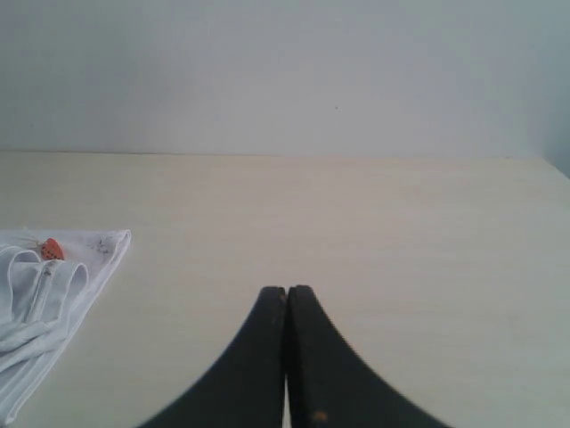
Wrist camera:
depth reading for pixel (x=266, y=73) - 61.7 cm
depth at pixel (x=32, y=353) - 35.0 cm
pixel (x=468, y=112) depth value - 65.1 cm
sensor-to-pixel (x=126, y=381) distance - 33.1 cm
